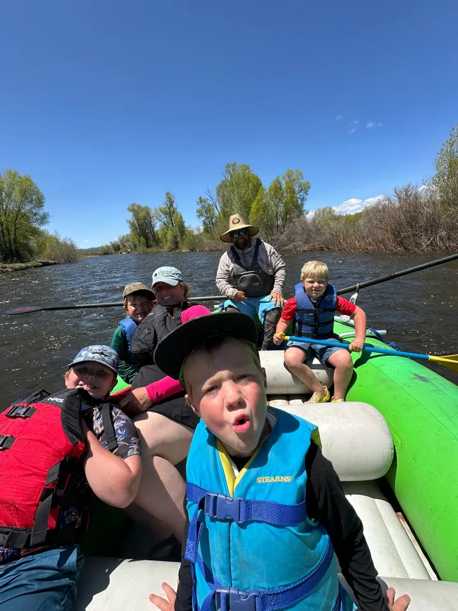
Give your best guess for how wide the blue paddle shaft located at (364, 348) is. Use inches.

1

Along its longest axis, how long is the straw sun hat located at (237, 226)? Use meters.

0.35

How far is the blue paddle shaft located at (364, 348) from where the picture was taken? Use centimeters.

237

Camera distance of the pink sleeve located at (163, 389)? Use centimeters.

162

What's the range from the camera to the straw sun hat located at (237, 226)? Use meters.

3.00

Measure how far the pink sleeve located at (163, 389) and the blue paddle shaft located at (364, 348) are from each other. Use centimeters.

144

